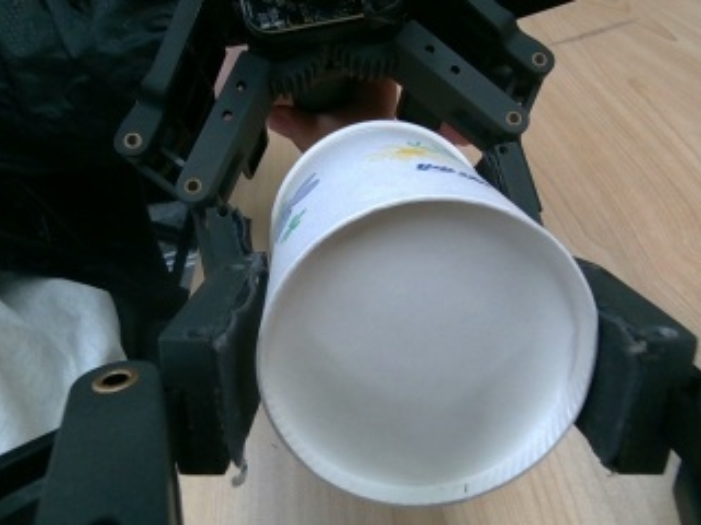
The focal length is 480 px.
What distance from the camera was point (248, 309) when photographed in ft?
0.260

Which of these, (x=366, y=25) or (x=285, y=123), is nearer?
(x=366, y=25)

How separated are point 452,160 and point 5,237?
1.139 ft

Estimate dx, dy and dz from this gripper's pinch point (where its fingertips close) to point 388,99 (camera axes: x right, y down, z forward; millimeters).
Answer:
(3, -69, 71)

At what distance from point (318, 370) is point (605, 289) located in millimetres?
52

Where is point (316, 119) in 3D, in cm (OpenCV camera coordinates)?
(-1.3, -5.6, 18.6)

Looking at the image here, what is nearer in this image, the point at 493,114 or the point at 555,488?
the point at 493,114

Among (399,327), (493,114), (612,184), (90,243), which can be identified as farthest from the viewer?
(90,243)

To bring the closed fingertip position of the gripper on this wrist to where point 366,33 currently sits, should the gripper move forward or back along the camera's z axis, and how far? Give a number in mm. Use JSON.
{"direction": "forward", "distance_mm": 37}

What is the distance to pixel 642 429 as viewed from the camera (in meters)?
0.072

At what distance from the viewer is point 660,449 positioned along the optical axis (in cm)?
7.3

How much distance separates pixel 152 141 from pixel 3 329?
0.221 metres

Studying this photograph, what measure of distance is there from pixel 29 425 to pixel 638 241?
0.343 m

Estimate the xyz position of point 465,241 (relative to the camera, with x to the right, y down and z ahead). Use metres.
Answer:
(0.017, -0.003, 0.071)

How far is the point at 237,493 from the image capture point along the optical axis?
0.224 meters

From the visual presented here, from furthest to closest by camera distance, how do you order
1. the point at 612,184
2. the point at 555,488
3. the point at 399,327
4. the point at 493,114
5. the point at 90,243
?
1. the point at 90,243
2. the point at 612,184
3. the point at 555,488
4. the point at 493,114
5. the point at 399,327

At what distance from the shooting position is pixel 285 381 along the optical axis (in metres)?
0.076

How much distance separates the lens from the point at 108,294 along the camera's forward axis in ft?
1.156

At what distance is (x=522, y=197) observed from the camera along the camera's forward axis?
0.460ft

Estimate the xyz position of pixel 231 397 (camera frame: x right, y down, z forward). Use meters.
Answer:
(-0.018, 0.020, 0.073)

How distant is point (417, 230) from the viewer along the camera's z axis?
0.070 m

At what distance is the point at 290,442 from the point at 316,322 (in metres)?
0.020

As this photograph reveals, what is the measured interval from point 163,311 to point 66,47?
212 millimetres

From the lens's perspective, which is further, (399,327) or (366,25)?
(366,25)

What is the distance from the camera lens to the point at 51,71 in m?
0.259

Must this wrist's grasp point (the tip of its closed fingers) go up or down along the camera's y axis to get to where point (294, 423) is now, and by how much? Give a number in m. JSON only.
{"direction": "down", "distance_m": 0.020}

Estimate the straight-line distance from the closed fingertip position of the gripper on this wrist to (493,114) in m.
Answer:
0.068
